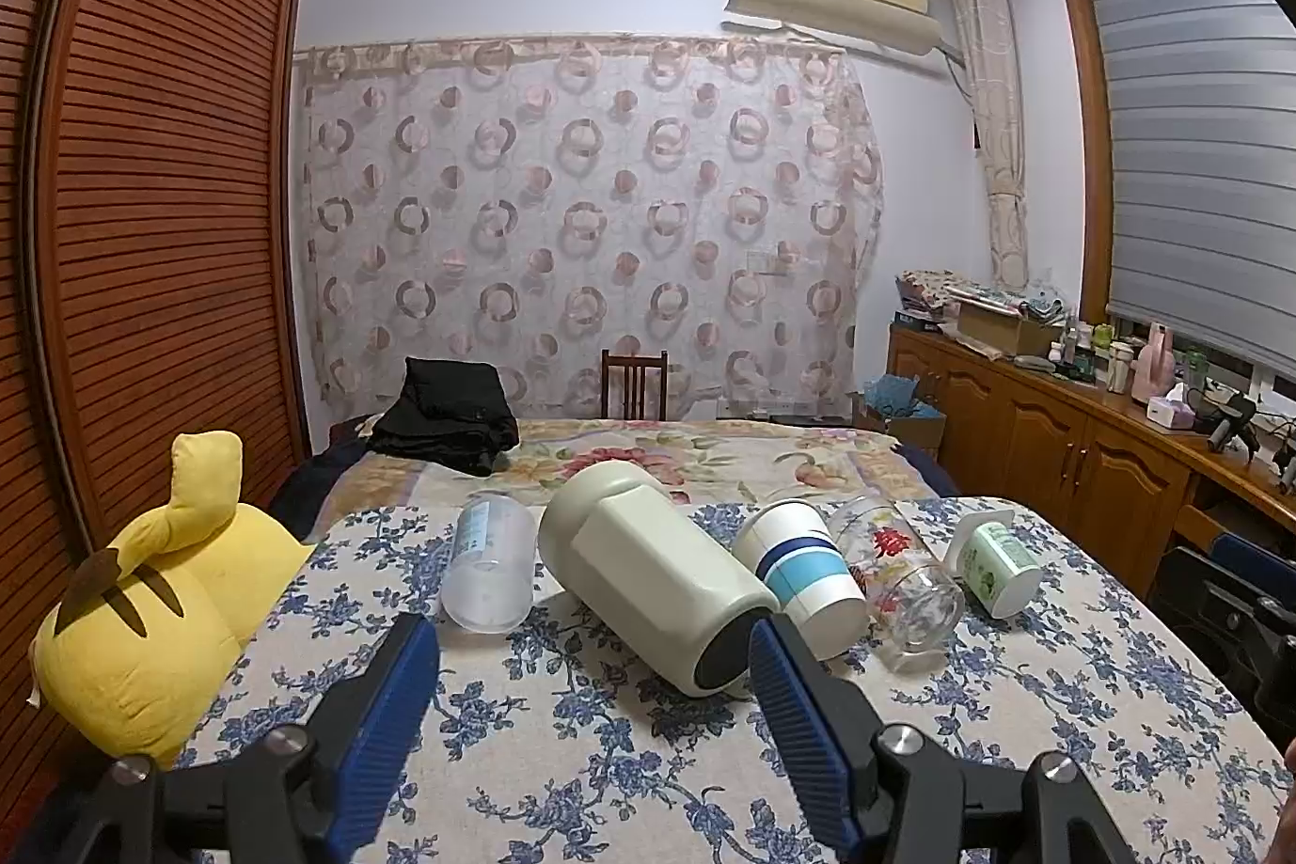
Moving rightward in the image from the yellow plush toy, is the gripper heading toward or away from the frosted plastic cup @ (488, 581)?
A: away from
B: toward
B
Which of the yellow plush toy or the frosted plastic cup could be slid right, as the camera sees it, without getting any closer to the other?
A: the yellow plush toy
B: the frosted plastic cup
B
